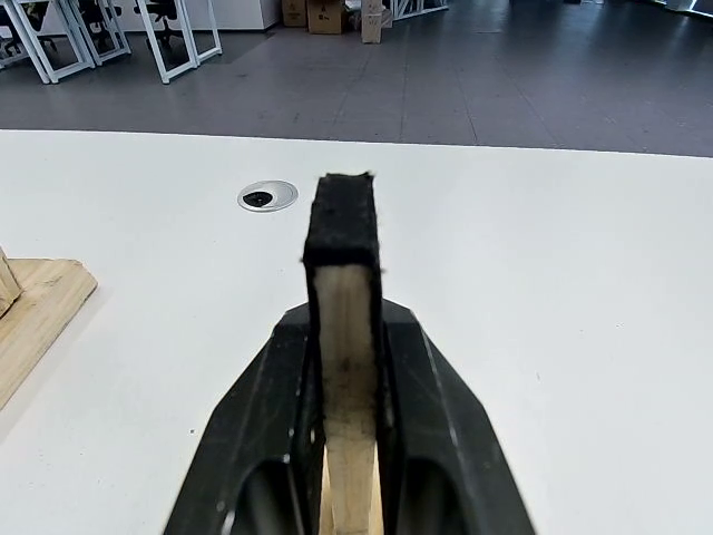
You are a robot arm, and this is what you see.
round metal grommet pixel: (x=267, y=196)
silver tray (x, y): Silver tray not found
the spot at pixel (x=637, y=506) z-depth: 0.139 metres
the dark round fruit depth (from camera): Not found
